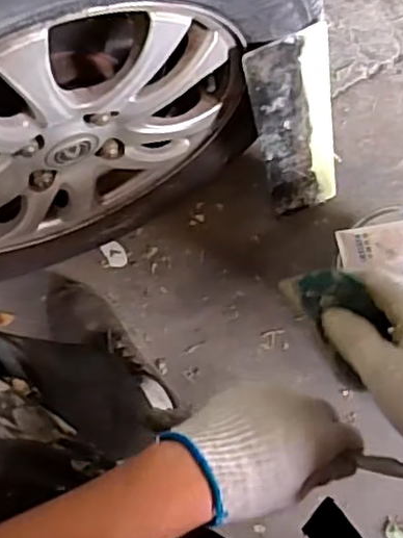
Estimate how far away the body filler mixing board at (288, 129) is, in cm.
75.4
